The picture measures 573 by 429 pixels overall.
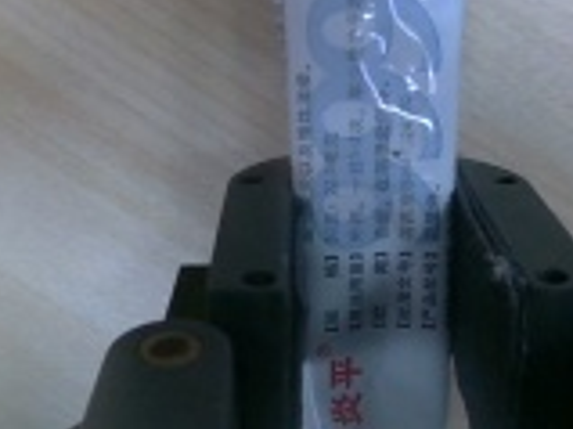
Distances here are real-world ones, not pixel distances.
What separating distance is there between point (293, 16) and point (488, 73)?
1.45 inches

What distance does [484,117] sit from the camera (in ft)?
0.348

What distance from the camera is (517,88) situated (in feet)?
0.353

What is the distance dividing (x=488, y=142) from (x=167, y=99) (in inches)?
1.78

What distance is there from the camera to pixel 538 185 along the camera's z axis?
112 millimetres

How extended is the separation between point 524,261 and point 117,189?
0.061 metres

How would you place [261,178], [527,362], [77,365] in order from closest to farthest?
1. [527,362]
2. [261,178]
3. [77,365]

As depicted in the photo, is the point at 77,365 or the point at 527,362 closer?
the point at 527,362

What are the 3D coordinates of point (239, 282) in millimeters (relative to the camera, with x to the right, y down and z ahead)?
(-4, 7, 76)

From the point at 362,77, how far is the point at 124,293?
55 millimetres

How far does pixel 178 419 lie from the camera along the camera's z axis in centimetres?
6.3

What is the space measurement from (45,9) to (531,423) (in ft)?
0.265

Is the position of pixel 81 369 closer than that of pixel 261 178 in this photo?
No

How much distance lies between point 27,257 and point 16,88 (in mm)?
25

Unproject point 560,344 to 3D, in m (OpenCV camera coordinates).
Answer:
(0.026, 0.012, 0.075)

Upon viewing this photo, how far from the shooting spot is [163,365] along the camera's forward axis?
2.75 inches

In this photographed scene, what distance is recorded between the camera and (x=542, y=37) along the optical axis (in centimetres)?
10.5

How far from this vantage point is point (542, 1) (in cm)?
10.4

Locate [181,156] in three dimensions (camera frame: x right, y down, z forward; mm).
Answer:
(-15, -8, 112)

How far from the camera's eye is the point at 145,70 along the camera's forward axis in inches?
4.28

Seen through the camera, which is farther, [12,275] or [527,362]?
[12,275]

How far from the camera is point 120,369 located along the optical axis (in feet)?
0.228

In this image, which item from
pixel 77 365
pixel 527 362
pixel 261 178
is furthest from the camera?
pixel 77 365
